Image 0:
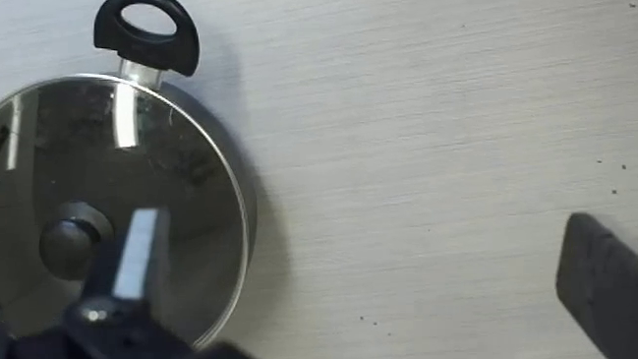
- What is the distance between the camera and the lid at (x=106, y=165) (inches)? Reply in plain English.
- Roughly 20.6 inches from the viewpoint.
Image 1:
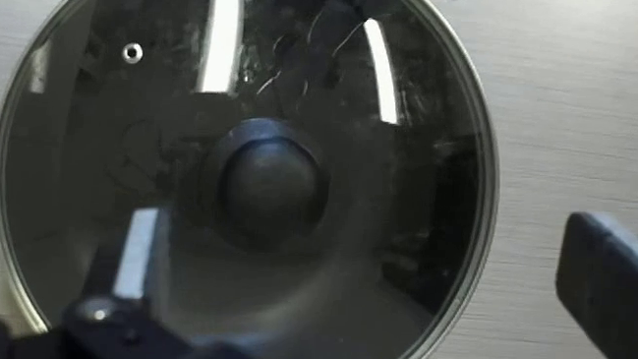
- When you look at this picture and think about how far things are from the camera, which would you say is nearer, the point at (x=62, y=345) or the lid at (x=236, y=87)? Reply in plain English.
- The point at (x=62, y=345) is the nearer one.
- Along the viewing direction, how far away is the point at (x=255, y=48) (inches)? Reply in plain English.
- The camera is 13.2 inches from the point at (x=255, y=48).
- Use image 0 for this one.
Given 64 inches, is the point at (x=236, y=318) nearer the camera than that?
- yes
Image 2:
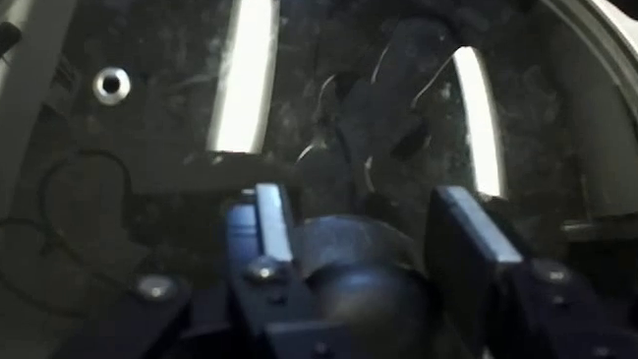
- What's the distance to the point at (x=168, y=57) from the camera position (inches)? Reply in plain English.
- The depth is 7.7 inches.
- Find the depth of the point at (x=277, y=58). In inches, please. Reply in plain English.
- The depth is 7.8 inches.
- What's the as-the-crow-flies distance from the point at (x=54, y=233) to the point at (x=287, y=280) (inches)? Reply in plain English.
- About 3.6 inches.
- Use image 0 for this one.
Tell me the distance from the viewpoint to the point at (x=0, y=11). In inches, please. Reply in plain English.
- Looks like 24.4 inches.
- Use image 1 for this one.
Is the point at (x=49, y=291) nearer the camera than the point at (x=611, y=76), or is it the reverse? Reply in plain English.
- The point at (x=49, y=291), I think.
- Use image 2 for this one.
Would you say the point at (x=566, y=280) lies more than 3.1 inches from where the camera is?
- yes
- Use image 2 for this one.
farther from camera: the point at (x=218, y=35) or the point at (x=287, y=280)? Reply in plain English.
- That's the point at (x=218, y=35).
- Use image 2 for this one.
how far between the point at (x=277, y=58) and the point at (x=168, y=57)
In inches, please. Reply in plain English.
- They're about 1.2 inches apart.
